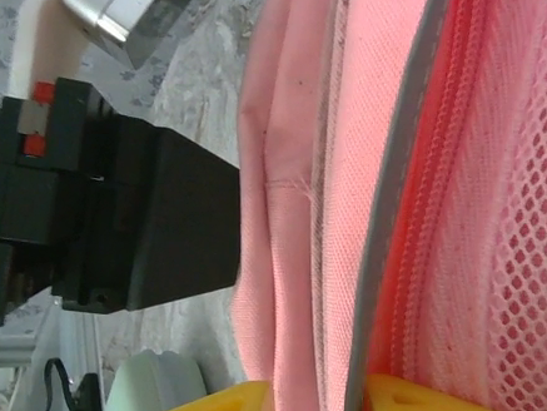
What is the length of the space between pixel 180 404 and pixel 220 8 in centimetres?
27.8

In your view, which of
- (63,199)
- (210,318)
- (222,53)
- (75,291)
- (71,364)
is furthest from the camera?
(71,364)

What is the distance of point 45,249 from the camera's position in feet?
0.48

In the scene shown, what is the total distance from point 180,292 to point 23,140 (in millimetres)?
63

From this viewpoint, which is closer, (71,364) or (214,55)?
(214,55)

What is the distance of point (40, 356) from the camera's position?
2.303 ft

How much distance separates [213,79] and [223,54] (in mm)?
20

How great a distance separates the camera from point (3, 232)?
0.13 m

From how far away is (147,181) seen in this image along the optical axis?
161mm

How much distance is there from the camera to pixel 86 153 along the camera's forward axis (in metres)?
0.14

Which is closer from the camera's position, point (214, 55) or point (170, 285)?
point (170, 285)

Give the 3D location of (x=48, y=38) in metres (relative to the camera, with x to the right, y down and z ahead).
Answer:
(-0.068, -0.050, 0.153)

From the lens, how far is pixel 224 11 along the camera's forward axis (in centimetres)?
36.6

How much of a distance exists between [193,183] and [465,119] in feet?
0.30

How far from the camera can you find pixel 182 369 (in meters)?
0.29

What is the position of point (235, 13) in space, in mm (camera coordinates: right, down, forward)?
(-26, -135, 349)

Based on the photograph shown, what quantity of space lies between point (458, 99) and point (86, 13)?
11.8 centimetres

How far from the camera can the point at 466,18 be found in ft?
0.31

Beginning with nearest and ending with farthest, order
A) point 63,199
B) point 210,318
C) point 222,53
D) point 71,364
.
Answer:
point 63,199
point 210,318
point 222,53
point 71,364

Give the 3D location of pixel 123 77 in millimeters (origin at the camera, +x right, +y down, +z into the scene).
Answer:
(-149, -128, 500)

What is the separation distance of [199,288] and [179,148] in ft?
0.15

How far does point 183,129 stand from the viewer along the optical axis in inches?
15.59
